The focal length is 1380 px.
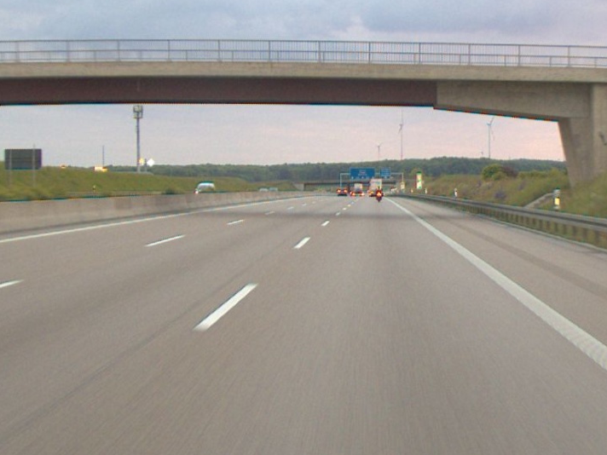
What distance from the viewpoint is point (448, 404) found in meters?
9.73

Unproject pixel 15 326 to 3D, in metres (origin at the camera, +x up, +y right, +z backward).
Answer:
(-0.98, -2.98, -14.62)

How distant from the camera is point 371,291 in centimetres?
1923

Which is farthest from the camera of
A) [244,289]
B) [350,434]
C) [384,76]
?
[384,76]

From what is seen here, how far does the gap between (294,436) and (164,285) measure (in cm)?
1229

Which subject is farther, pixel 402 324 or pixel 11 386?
pixel 402 324

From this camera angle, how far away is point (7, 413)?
9.29 metres

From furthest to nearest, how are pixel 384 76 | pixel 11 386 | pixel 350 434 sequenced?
pixel 384 76
pixel 11 386
pixel 350 434

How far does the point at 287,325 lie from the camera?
584 inches

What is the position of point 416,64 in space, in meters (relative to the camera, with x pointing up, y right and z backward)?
(7.50, 5.44, -65.86)

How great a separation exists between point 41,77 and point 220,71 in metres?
8.56

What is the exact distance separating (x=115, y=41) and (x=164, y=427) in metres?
59.4

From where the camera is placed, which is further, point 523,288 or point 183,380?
point 523,288

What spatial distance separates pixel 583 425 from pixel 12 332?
6.99m

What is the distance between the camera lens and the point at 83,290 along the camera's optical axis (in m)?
19.3

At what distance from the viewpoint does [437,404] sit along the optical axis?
31.9 ft

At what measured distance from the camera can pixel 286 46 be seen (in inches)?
2611

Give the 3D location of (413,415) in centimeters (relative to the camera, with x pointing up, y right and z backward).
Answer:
(-120, 74, -926)

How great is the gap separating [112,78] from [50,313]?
53.0 meters

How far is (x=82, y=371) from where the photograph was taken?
37.2ft

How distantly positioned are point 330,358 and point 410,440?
3.91 m

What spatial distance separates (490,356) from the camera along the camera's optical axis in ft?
40.5

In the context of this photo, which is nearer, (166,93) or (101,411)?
(101,411)
